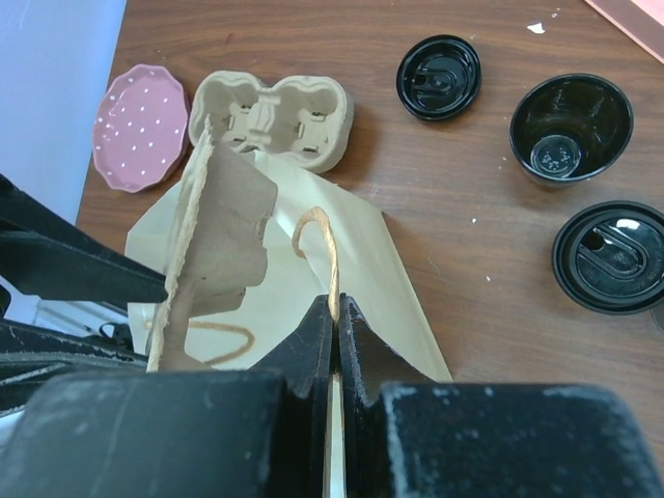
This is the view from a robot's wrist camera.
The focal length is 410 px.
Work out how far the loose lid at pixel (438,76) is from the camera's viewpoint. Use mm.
450 mm.
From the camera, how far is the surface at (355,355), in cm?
9.1 cm.
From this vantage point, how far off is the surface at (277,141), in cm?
47.6 cm.
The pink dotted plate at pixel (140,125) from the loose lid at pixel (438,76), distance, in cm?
45.8 cm.
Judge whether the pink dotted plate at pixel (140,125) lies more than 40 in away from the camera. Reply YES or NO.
NO.
